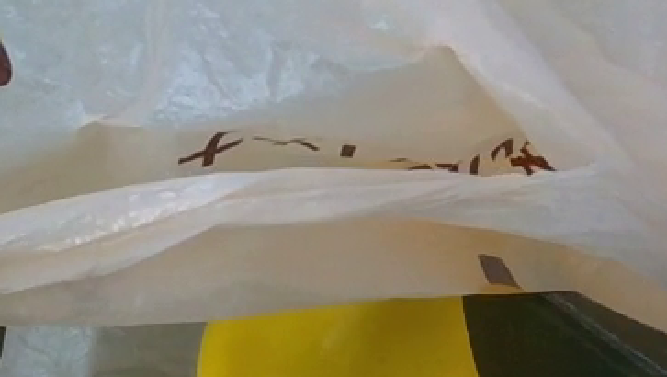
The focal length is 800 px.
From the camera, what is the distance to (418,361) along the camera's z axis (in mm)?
165

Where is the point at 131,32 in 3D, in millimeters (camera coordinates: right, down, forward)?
(-30, -23, 115)

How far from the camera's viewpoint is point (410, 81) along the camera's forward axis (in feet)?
0.387

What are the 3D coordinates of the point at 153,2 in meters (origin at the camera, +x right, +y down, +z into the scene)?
(-0.027, -0.028, 0.116)

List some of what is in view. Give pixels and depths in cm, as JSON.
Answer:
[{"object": "bag", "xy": [166, 43], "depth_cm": 11.5}]

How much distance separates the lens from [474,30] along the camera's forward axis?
0.119 meters

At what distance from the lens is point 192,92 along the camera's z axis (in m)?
0.114

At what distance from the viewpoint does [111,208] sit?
92 millimetres

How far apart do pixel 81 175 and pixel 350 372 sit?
74mm

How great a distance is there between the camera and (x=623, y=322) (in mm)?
109

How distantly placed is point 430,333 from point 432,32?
0.229 ft

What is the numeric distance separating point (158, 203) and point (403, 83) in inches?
1.70

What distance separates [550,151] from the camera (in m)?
0.118

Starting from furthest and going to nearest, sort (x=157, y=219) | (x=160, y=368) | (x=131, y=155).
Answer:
1. (x=160, y=368)
2. (x=131, y=155)
3. (x=157, y=219)

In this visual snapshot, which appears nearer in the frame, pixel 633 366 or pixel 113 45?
pixel 633 366

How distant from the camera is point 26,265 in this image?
0.090 metres

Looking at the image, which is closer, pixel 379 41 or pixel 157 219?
pixel 157 219

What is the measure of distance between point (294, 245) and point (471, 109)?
0.037 metres
